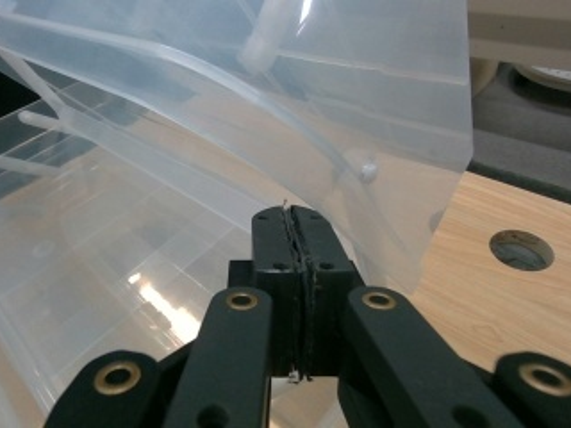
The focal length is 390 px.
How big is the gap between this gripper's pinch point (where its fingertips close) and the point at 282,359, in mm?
39

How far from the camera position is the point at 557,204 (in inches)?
15.94

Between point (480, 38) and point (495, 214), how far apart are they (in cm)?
109.0

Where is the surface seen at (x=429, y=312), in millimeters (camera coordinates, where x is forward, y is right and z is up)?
(328, 117, -81)

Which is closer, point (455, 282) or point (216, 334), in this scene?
point (216, 334)

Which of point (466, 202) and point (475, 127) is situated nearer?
point (466, 202)

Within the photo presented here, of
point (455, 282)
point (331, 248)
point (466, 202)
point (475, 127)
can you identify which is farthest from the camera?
point (475, 127)

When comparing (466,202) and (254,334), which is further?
(466,202)

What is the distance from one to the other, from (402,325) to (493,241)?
35.8cm

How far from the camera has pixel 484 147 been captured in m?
1.47

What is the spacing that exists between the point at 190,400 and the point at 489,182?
0.46 metres

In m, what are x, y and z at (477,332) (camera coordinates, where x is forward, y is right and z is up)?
(0.312, 0.147, -0.092)

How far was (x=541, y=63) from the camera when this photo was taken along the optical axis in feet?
3.90

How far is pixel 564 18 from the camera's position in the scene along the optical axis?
110.1cm

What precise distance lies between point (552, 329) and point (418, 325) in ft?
1.01

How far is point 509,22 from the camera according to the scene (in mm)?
1186

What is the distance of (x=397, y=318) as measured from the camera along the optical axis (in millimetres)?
69

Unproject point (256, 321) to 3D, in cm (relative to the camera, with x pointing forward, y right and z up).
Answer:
(6.7, -0.5, -1.9)

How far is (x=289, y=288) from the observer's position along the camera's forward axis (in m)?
0.08

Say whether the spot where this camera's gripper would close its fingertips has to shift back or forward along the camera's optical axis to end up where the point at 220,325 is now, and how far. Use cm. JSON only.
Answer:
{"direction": "back", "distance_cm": 4.8}

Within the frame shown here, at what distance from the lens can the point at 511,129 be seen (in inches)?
60.08

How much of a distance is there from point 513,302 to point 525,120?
4.905 feet

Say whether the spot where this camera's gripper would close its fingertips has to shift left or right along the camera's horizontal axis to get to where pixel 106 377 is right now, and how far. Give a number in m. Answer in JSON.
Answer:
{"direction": "left", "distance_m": 0.025}

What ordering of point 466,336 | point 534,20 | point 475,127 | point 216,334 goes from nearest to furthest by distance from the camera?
point 216,334, point 466,336, point 534,20, point 475,127

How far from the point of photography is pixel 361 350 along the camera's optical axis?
0.07 m

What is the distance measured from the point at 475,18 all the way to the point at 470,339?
4.075ft

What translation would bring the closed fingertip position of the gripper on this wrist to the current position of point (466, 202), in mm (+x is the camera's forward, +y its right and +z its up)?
(307, 188, 19)
